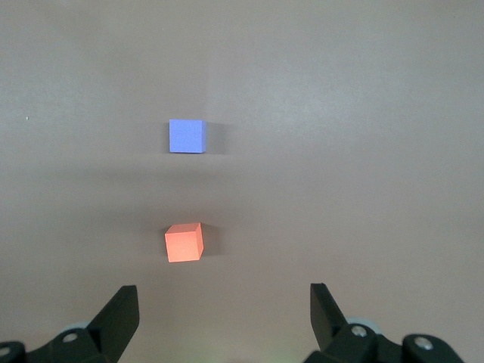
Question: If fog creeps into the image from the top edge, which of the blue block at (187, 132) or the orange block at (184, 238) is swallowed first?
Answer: the blue block

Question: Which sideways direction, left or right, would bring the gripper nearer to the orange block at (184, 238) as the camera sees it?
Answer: left

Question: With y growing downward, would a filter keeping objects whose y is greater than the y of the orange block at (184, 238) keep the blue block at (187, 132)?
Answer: no

